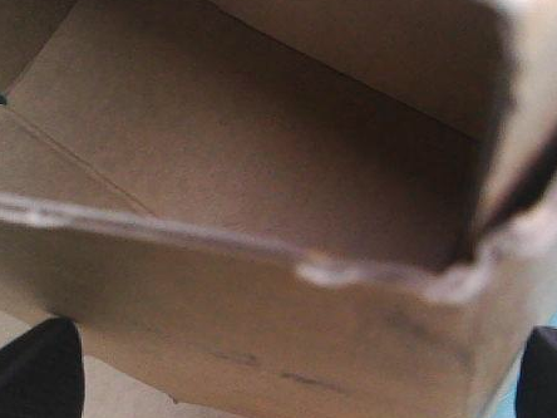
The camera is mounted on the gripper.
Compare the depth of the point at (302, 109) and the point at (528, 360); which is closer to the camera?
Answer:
point at (528, 360)
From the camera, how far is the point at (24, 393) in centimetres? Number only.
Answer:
9.9
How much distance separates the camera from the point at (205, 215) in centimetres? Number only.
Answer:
26.5
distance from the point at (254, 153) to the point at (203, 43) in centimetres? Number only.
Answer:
6.4
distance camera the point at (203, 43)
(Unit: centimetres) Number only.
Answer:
29.5
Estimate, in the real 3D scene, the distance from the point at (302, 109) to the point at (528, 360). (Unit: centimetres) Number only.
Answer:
17.6
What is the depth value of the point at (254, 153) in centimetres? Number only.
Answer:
27.0
